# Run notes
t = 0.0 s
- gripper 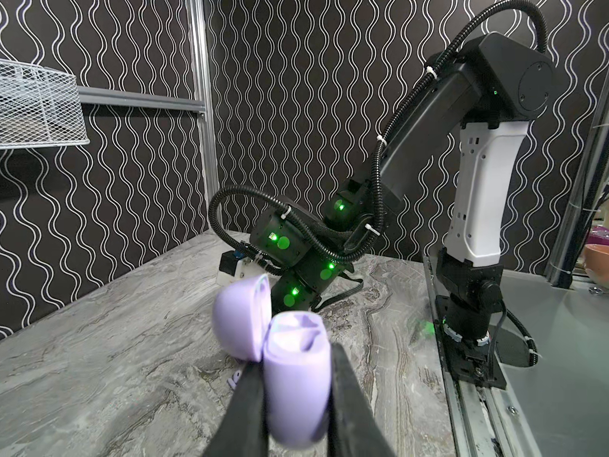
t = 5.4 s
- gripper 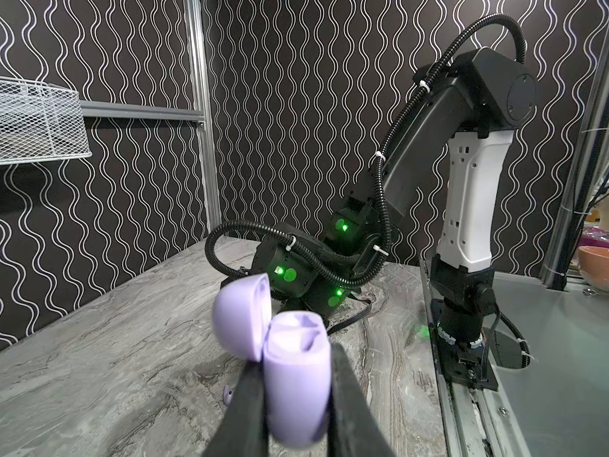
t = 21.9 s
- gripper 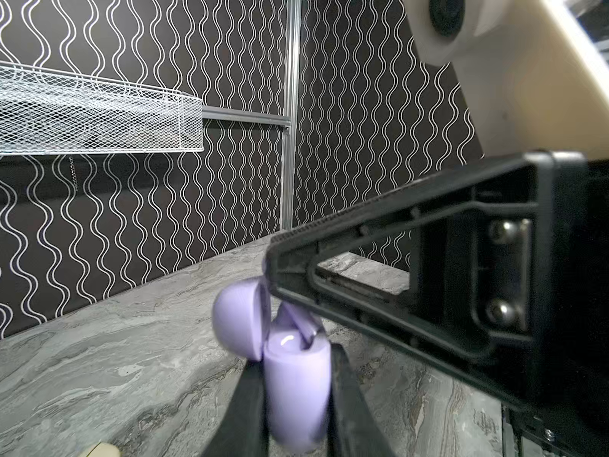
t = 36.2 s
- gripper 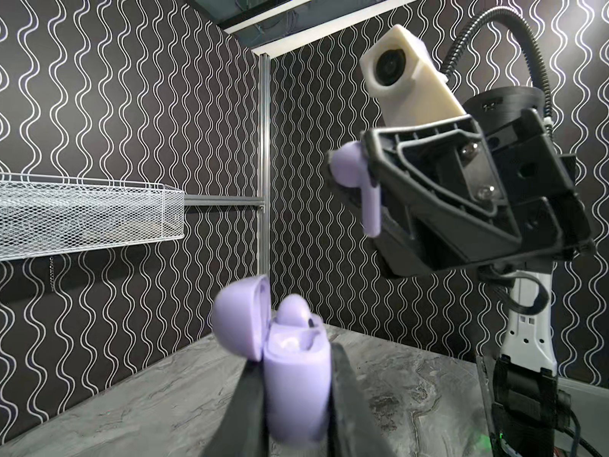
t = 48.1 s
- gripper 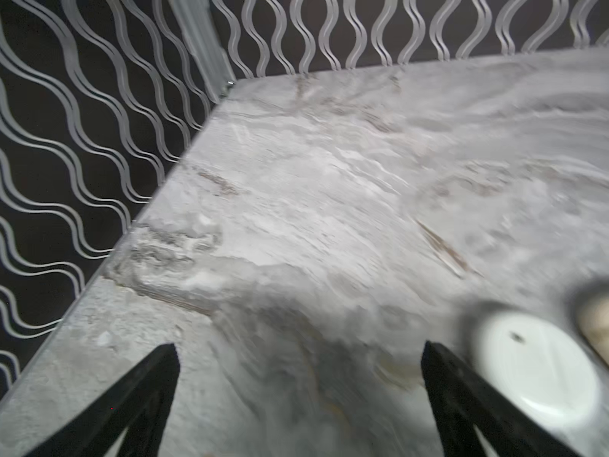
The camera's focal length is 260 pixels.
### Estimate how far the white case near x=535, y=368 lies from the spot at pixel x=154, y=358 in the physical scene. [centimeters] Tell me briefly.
Approximately 17.0 centimetres.

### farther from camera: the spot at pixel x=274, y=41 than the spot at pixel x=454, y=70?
Yes

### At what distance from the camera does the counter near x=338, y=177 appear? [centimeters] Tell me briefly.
Looks like 25.2 centimetres.

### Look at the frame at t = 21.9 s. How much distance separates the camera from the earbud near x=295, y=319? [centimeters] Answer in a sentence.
The earbud near x=295, y=319 sits about 8.7 centimetres away.

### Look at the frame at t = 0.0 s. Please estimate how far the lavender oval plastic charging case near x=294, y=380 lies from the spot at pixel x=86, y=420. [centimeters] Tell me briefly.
Looks like 42.3 centimetres.

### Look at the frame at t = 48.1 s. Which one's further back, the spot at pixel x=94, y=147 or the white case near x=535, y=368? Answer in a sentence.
The spot at pixel x=94, y=147 is further.

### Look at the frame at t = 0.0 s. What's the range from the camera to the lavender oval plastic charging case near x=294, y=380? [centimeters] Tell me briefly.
Depth: 7.1 centimetres.

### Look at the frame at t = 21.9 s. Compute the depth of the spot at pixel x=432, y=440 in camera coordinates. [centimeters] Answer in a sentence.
I'd say 35.5 centimetres.

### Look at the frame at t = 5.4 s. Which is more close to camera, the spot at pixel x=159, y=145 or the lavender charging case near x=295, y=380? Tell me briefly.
the lavender charging case near x=295, y=380

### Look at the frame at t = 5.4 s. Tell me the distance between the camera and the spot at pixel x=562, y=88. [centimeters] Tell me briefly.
Looks like 53.5 centimetres.

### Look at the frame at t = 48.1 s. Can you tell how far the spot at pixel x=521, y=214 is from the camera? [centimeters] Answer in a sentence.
The depth is 19.6 centimetres.

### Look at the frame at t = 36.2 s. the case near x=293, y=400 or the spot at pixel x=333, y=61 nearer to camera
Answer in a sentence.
The case near x=293, y=400 sits closer.

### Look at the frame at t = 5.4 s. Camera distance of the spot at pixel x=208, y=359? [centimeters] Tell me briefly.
Roughly 44.0 centimetres.

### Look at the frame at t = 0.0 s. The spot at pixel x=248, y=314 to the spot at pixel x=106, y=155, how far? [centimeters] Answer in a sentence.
It's about 73.0 centimetres.

